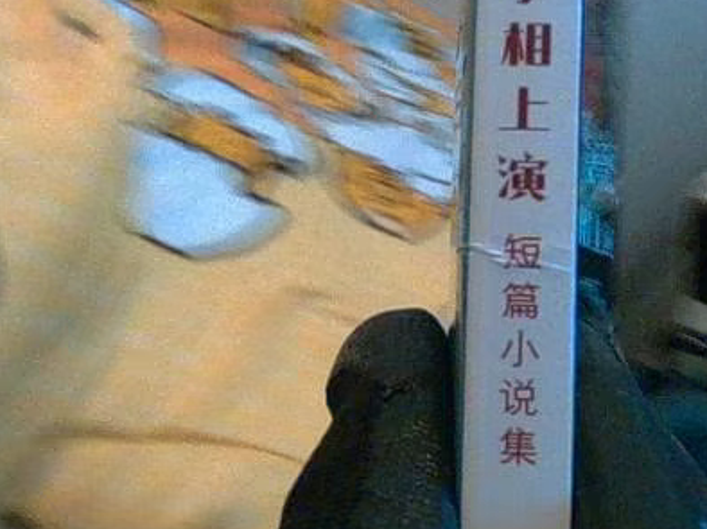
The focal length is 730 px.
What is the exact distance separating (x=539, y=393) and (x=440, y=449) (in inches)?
0.44

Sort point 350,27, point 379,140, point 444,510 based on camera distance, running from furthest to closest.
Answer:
point 350,27
point 379,140
point 444,510

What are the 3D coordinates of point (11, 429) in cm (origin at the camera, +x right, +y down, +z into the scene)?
(-12.8, 6.3, 28.5)

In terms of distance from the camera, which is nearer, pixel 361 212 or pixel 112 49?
pixel 112 49

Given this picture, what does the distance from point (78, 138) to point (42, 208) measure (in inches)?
2.35

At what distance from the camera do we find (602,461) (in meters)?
0.062

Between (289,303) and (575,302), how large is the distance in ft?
1.353

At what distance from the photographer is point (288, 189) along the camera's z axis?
1.888 ft

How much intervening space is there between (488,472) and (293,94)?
27.57 inches

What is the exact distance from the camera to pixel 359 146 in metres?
0.718

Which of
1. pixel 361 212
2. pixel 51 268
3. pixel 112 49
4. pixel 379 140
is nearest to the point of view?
pixel 51 268

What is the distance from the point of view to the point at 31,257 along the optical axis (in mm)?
307

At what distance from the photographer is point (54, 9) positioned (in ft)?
1.605

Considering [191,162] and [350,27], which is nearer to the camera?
[191,162]

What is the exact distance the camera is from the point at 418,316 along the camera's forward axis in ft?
0.285

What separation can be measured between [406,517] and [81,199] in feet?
1.035

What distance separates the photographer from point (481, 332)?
0.208 feet

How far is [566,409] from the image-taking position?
0.062 m

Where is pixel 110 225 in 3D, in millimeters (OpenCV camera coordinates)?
(-114, -19, 360)

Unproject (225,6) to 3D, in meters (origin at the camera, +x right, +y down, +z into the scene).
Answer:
(-0.132, -0.273, 0.794)

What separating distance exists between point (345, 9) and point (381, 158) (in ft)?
1.380

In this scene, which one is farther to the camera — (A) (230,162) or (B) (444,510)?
(A) (230,162)

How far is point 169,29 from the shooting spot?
0.670 meters
